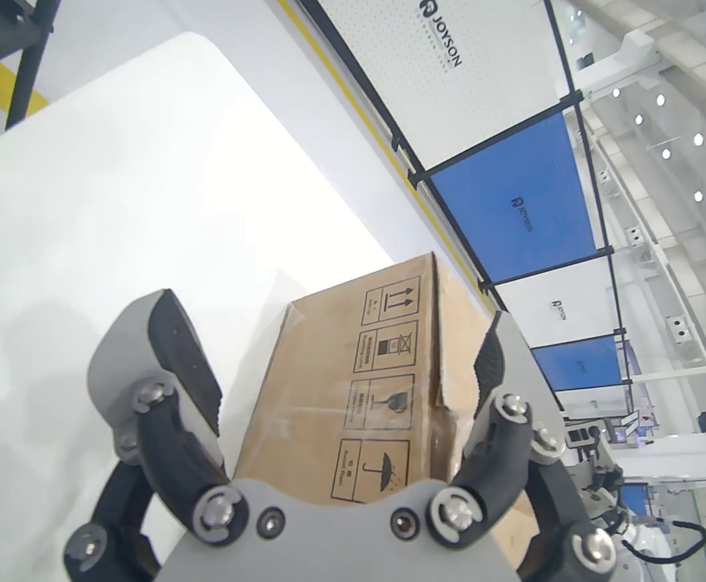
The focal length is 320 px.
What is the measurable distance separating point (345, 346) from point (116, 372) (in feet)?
0.58

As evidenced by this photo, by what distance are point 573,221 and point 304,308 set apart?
298.6 cm

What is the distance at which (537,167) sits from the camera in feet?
7.61

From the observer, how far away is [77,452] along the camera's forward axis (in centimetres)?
16.8

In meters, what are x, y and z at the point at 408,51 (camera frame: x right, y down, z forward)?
(0.333, -1.444, 1.913)

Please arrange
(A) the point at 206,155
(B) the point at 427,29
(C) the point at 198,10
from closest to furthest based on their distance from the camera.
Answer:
(A) the point at 206,155, (C) the point at 198,10, (B) the point at 427,29

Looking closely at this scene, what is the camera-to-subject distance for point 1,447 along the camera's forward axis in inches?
5.58

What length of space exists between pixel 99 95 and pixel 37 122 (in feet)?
0.18

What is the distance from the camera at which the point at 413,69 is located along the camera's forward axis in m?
1.99

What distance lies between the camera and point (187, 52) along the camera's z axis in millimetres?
307

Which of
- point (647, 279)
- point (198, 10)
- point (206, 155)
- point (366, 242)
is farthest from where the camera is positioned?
point (647, 279)

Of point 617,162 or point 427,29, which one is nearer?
point 427,29

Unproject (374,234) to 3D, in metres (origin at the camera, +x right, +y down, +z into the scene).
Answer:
(0.129, -0.330, 1.876)

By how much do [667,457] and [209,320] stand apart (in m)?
6.33

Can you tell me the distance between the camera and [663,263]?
4880 mm

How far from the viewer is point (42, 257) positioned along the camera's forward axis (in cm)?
17.7

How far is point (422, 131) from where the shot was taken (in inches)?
89.95

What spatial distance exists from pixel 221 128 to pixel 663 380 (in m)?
6.70

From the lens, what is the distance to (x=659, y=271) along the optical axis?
4.94m

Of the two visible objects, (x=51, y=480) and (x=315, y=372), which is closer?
(x=51, y=480)

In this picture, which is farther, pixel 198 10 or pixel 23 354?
pixel 198 10

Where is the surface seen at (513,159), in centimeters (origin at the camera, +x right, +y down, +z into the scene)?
(114.5, -93.9, 231.5)

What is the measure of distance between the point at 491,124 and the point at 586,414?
4720mm
